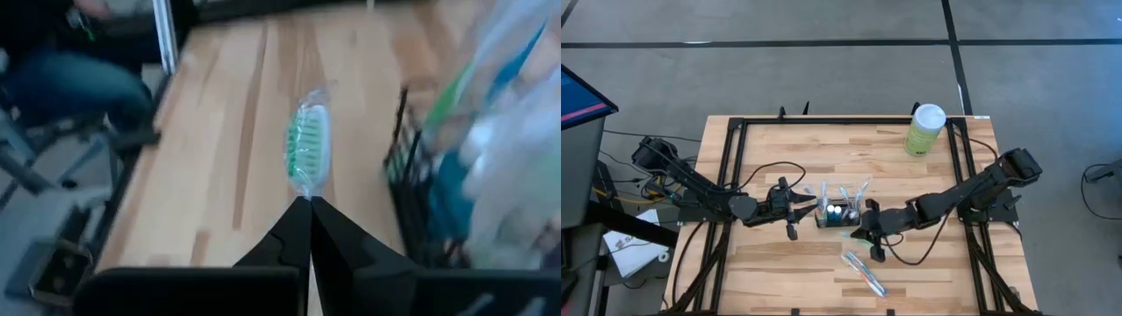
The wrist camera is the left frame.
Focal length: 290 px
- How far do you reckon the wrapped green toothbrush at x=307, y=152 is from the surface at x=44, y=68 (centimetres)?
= 107.3
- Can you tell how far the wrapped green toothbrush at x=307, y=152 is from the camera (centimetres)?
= 11.7
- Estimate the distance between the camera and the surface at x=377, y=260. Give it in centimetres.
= 6.0
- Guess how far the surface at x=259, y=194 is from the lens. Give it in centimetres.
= 29.4
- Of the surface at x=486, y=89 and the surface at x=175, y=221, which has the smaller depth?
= surface at x=486, y=89
